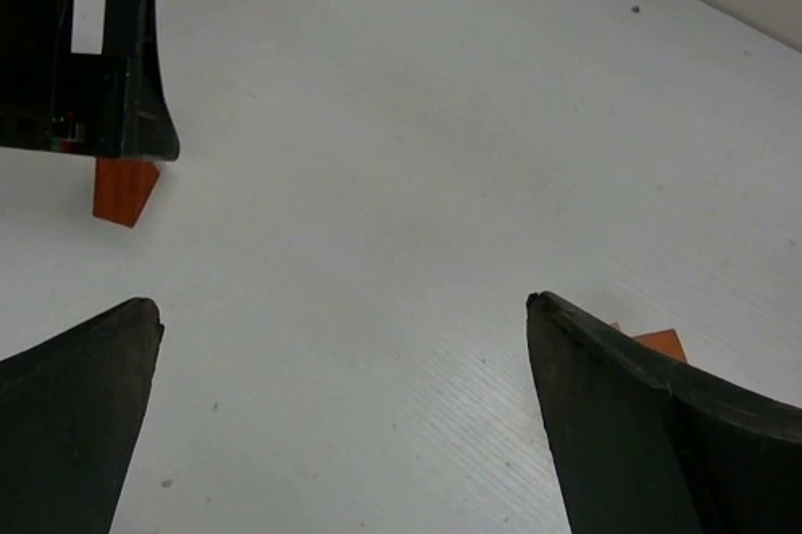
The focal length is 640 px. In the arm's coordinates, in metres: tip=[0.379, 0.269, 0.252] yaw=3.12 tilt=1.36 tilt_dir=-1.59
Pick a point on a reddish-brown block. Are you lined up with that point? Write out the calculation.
Reddish-brown block: at (125, 183)
Where the gripper would land if lowered vertically: (356, 453)
Offset right in the picture ≈ -0.140 m
Offset up in the picture ≈ 0.154 m
Picture right, in the arm's axes = (cos(yaw), sin(yaw)) = (cos(3.12), sin(3.12)) = (-1.000, 0.022)
Picture up, in the arm's axes = (-sin(yaw), cos(yaw)) = (-0.022, -1.000)
Move = offset right · picture right + offset up · picture up = -0.140 · (-1.000, 0.022) + 0.154 · (-0.022, -1.000) = (0.137, -0.157) m
Goal = tip + move = (0.379, 0.269) + (0.137, -0.157) = (0.516, 0.112) m
Distance to move = √(0.137² + (-0.157)²) = 0.208 m
Lined up (within 0.02 m)? 0.208 ≥ 0.02, so no
